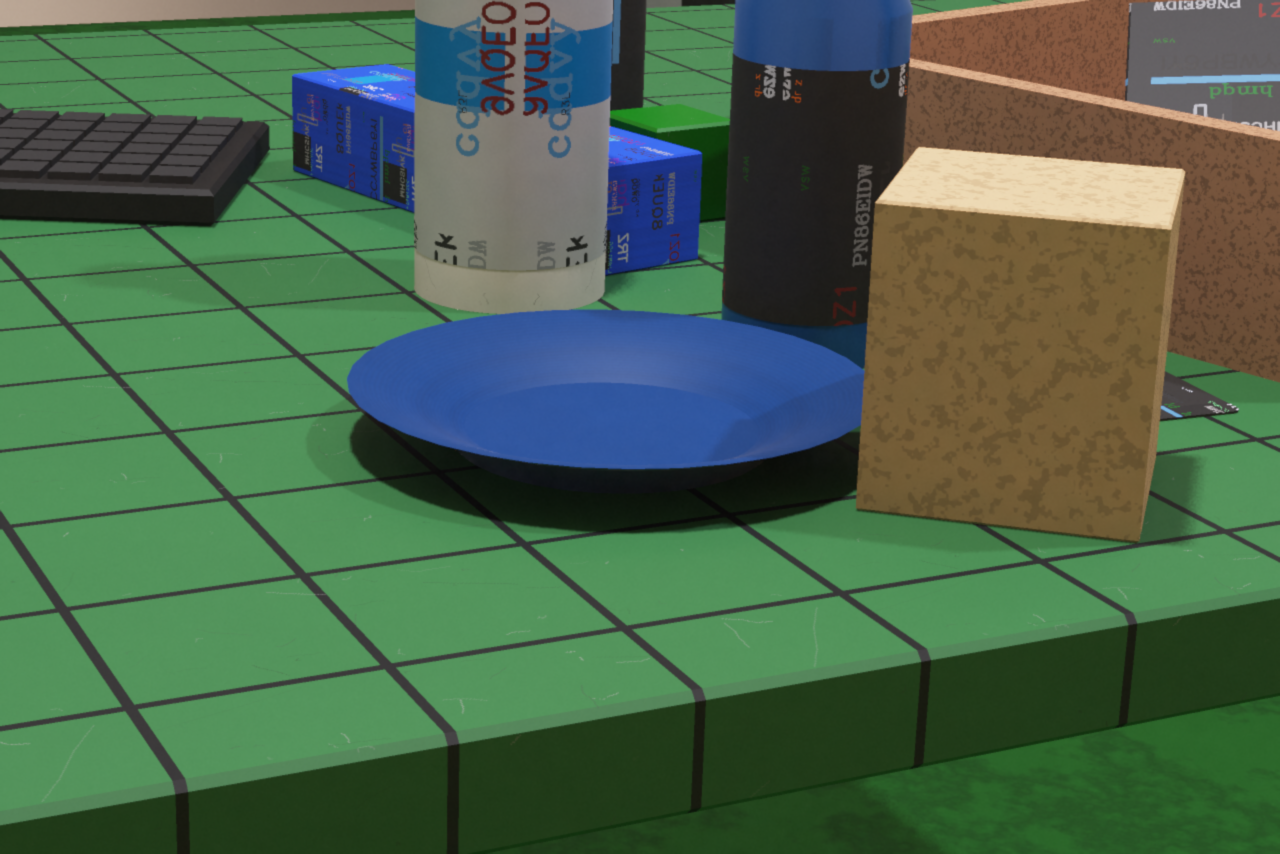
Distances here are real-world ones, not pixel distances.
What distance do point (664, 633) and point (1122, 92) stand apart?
1.832ft

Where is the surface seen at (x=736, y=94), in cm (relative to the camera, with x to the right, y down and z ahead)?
(3.0, -10.2, 76.6)

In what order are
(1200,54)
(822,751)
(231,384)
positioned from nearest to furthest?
(822,751)
(231,384)
(1200,54)

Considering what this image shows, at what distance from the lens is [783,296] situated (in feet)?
2.520

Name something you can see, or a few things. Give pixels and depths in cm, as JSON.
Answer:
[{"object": "plate", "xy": [610, 396], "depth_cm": 73.1}]

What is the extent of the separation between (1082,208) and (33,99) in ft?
2.129

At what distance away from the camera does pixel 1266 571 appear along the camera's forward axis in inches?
24.60

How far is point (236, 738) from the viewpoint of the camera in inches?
20.28

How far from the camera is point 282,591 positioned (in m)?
0.591

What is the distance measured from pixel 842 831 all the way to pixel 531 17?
1.194 meters

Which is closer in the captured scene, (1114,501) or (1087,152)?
(1114,501)

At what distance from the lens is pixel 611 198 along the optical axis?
0.867m

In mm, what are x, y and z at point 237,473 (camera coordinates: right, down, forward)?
(-108, 12, 669)

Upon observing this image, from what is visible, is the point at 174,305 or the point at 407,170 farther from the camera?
the point at 407,170

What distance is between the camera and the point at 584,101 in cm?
81.4

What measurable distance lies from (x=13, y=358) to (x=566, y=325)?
0.553 feet

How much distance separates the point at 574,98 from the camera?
0.811 m

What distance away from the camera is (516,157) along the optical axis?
2.655 feet
